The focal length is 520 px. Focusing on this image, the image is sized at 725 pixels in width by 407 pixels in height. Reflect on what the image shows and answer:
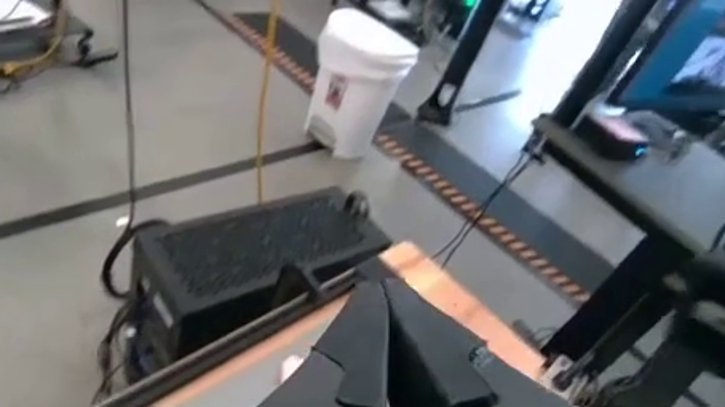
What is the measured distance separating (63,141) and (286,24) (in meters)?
2.064

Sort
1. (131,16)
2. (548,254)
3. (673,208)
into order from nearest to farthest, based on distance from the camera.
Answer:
(673,208) → (548,254) → (131,16)

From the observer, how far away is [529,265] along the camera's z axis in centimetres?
244.1

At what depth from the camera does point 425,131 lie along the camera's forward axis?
10.353ft

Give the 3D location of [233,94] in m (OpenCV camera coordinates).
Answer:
(-0.691, -0.580, 2.759)

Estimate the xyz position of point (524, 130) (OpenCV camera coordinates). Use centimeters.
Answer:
(110.8, -50.2, 364.5)

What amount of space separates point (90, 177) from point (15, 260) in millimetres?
477

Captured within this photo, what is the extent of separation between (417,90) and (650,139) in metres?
2.352

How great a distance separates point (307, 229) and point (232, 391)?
2.302 feet

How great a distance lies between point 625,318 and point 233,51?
272.1 centimetres

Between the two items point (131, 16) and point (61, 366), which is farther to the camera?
point (131, 16)

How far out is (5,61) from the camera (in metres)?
2.213

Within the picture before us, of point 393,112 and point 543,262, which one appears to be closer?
point 543,262

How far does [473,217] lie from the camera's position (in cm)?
260.7

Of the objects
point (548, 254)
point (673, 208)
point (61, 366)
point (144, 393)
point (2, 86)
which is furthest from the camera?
point (548, 254)

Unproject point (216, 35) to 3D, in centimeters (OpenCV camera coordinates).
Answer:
(-91.8, -104.8, 322.9)

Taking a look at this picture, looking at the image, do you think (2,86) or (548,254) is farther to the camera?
(548,254)

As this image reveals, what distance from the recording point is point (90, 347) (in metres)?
1.415

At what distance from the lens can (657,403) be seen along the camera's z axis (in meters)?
0.556

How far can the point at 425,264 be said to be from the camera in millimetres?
890

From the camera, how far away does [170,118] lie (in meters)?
2.400

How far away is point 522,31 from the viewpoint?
506.0cm

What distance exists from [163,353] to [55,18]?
2.028 meters
